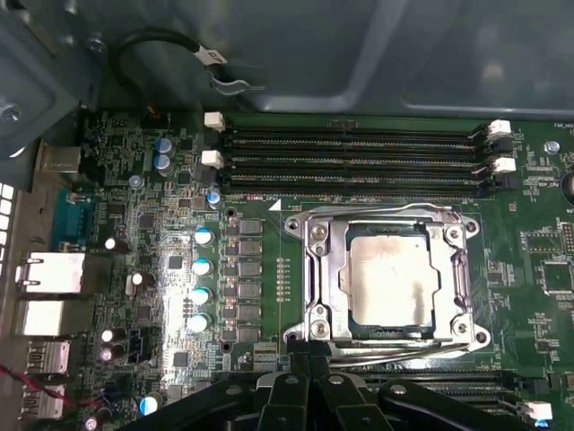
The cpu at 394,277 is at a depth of 17.5 cm.
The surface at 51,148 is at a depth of 16.3 cm.
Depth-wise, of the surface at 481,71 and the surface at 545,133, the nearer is the surface at 481,71.
